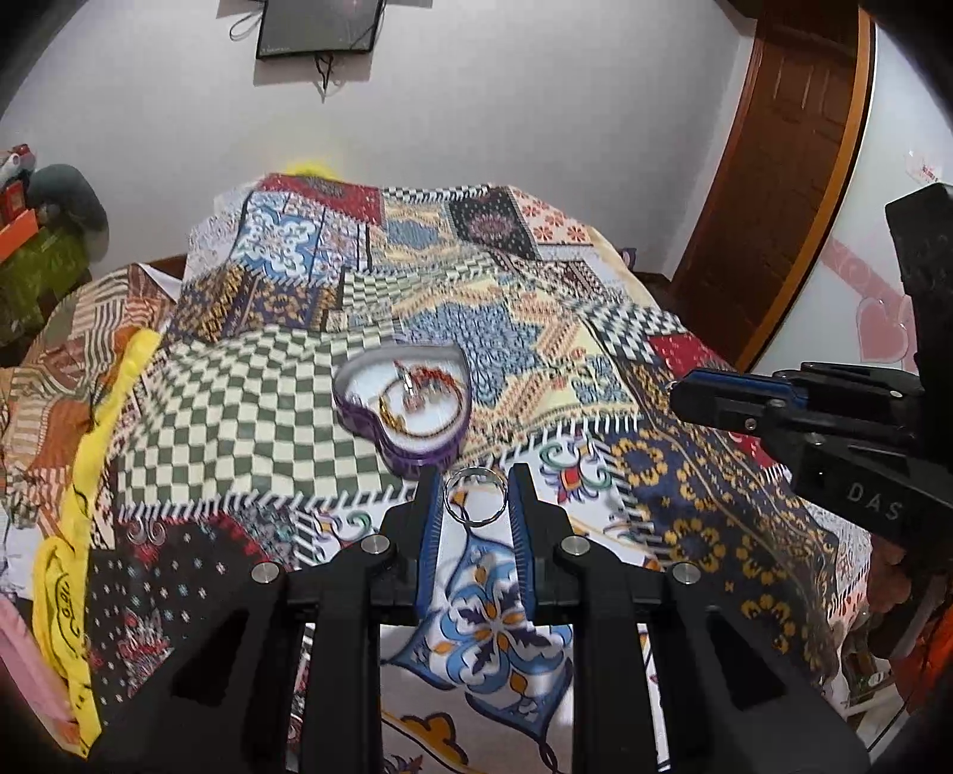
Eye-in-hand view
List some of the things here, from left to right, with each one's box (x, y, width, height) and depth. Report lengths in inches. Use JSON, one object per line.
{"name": "patchwork bedspread", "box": [79, 175, 788, 598], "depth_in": 8.1}
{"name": "yellow cloth", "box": [284, 161, 58, 21], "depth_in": 41.7}
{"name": "purple heart-shaped box", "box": [332, 344, 140, 135], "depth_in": 10.1}
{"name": "gold bangle", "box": [378, 377, 85, 62], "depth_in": 9.4}

